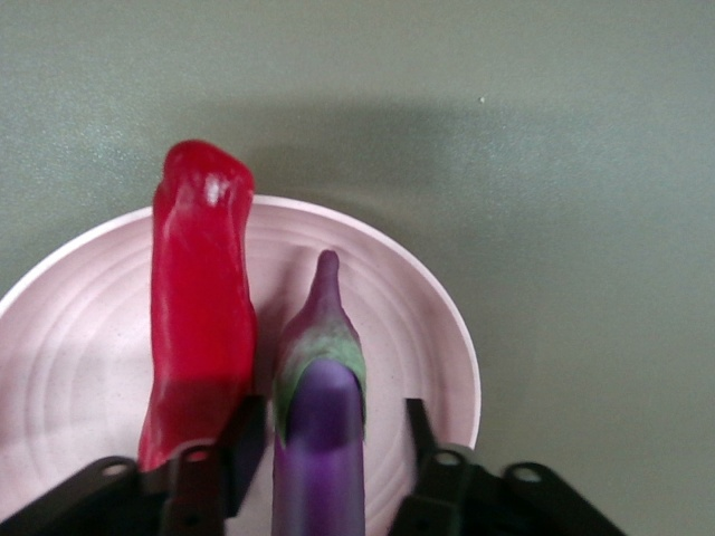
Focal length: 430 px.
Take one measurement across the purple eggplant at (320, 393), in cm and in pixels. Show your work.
Real size ≈ 2.8 cm
Opposite edges: (273, 393), (363, 393)
Size in pixels = 363 − 273 = 90 px
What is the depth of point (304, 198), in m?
0.18
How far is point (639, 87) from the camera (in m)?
0.20
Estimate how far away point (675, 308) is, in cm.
23.6
